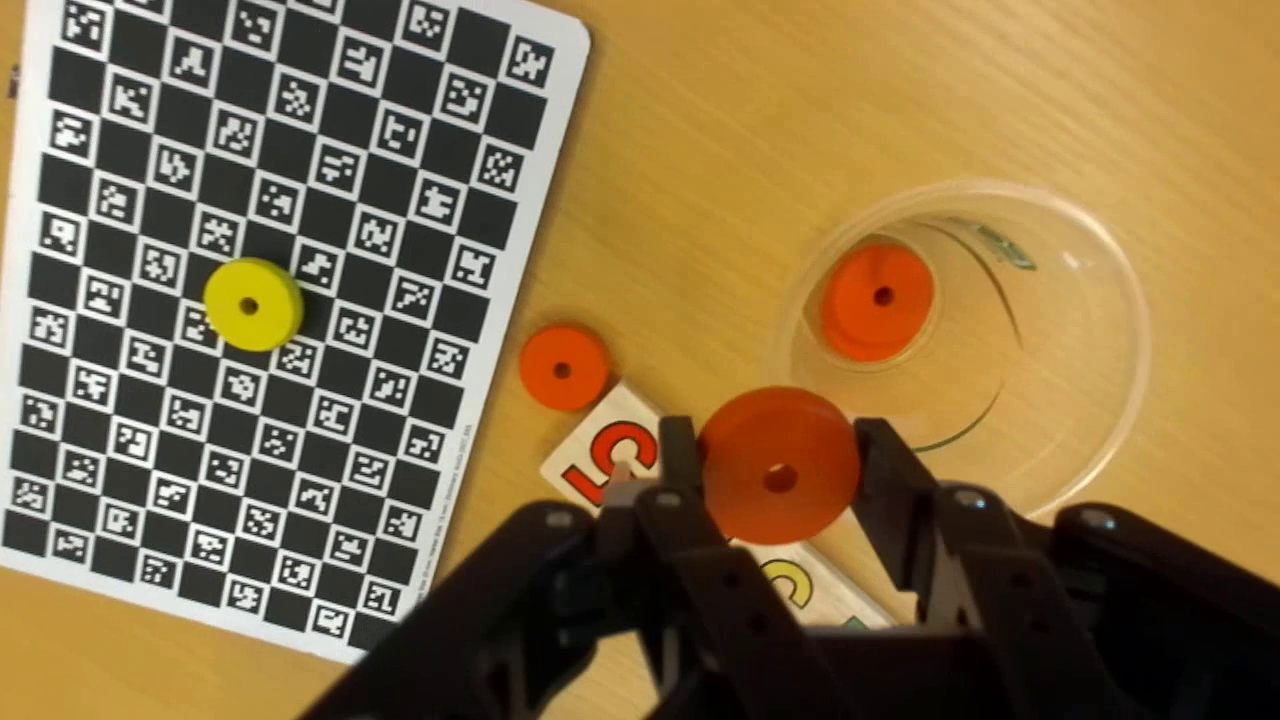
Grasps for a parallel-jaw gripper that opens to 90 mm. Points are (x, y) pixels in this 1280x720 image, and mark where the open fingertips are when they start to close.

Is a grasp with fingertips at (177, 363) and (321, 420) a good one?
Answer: No

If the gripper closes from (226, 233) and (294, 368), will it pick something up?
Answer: Yes

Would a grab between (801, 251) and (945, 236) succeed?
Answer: No

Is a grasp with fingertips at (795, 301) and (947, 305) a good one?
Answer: Yes

